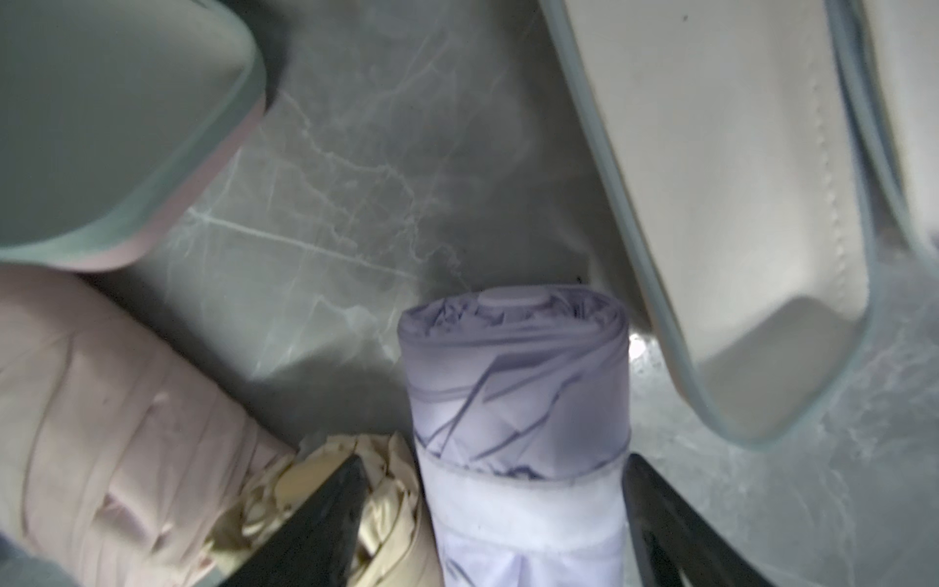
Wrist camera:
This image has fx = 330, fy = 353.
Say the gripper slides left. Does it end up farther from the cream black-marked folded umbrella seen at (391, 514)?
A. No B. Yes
A.
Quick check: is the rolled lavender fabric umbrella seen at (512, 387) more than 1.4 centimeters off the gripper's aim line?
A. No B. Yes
B.
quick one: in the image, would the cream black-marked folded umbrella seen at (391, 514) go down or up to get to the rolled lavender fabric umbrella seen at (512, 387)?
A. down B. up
B.
